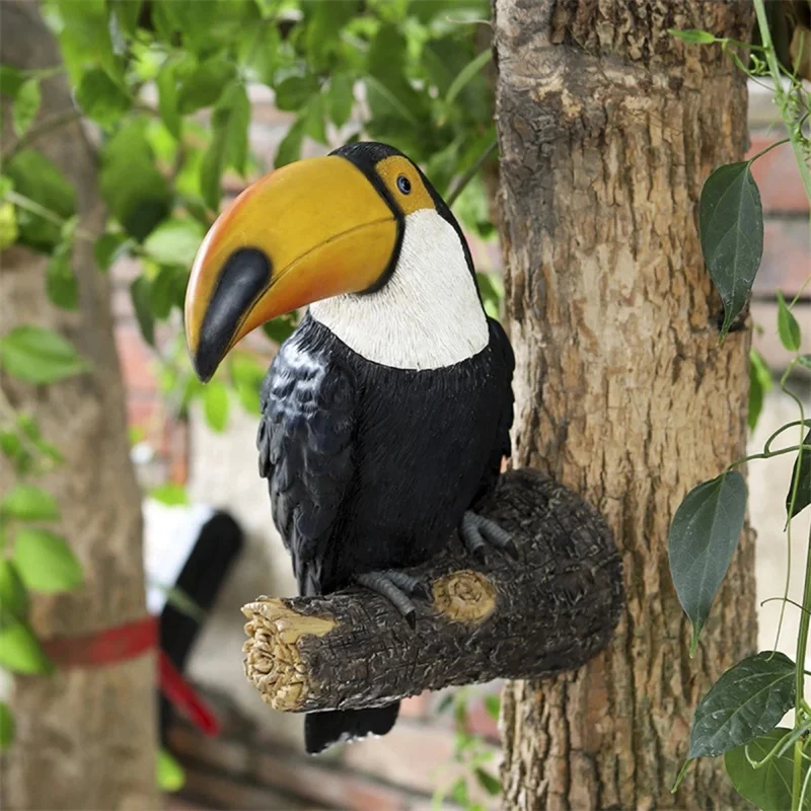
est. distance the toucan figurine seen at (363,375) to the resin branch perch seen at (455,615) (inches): 5.8
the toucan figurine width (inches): 7.0
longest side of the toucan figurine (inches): 12.9
